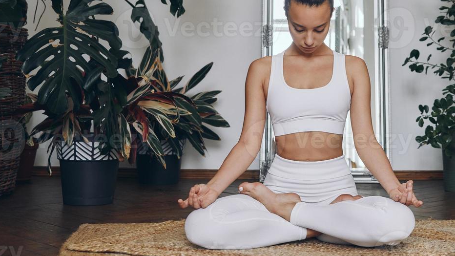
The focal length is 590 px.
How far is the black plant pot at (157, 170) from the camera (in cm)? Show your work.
Endpoints: (136, 170), (180, 170)
Physical size ~ 24.8 cm
Size in the image = 180 - 136 = 44 px
Distance from the camera = focal length * physical size / size in the image = 590 * 24.8 / 44 = 332.5 cm
